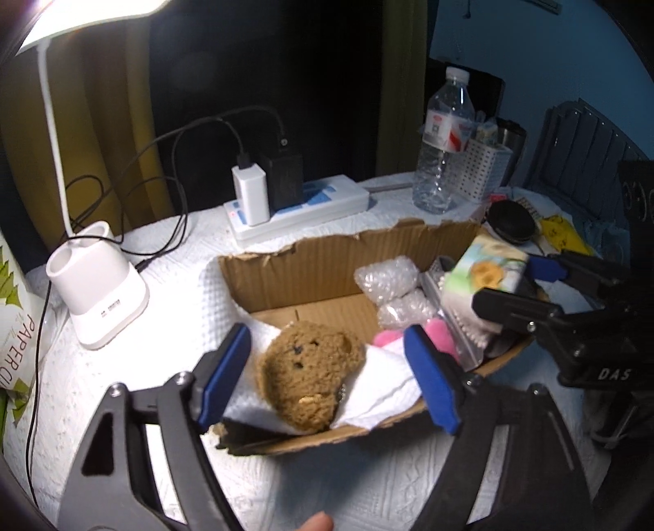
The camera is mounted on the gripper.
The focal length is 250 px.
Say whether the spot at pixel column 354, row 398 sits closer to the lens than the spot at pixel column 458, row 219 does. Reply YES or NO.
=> YES
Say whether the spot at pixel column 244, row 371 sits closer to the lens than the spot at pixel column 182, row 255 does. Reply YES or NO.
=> YES
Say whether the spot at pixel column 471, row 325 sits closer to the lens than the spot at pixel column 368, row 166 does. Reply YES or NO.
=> YES
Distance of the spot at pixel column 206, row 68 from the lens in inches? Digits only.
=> 16.4
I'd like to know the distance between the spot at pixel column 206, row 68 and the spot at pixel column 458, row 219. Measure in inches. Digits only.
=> 25.4
